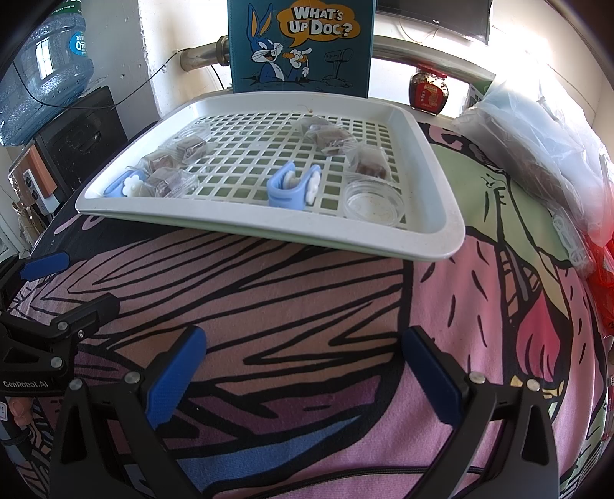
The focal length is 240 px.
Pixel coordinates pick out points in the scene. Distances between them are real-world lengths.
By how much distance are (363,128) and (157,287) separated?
26.1cm

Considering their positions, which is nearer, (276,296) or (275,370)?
(275,370)

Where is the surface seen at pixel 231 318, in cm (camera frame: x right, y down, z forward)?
(-3.9, 3.2, 11.9)

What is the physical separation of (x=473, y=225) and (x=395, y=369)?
0.142m

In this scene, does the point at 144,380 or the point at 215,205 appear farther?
the point at 215,205

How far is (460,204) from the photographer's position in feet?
0.580

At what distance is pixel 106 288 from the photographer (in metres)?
0.128

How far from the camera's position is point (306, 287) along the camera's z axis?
0.429 feet

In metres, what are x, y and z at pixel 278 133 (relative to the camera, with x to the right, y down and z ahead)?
(-0.027, -0.136, 0.228)

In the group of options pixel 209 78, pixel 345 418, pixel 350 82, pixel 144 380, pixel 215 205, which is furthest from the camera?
pixel 209 78

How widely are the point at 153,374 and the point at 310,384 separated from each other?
69 millimetres

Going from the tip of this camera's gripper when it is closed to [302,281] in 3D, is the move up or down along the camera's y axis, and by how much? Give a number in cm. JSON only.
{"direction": "up", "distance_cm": 2.4}

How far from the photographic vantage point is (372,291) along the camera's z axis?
0.129 meters

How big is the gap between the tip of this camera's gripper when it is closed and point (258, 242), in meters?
0.060

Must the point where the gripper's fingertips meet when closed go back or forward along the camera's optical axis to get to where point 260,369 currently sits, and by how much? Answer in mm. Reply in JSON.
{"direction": "back", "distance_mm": 25}

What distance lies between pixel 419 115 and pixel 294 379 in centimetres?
46.1

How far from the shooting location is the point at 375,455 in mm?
76

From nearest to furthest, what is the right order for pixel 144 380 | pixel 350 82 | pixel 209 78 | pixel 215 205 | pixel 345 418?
pixel 144 380 → pixel 345 418 → pixel 215 205 → pixel 350 82 → pixel 209 78

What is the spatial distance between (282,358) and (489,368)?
12.0cm

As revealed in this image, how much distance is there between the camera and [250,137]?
0.224 metres

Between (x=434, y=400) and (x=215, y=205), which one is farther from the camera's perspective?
(x=215, y=205)

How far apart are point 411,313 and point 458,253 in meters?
0.067

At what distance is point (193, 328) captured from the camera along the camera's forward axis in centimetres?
9.8

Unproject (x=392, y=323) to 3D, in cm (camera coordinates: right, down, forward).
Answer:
(4.7, 3.4, 11.7)

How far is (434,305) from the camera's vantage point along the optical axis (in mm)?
122

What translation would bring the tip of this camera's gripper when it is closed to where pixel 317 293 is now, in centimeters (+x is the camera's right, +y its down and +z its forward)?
(0.6, -1.8, -0.1)

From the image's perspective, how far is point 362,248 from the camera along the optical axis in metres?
0.105
